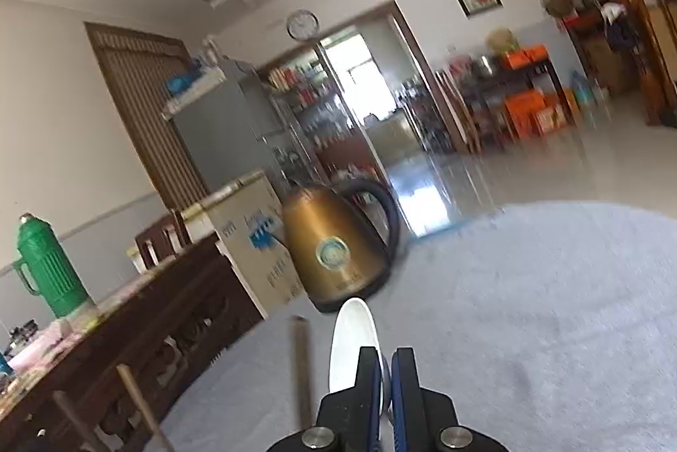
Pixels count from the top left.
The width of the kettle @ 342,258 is 20.7 cm.
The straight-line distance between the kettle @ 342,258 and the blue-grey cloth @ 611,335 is 43.4 cm.
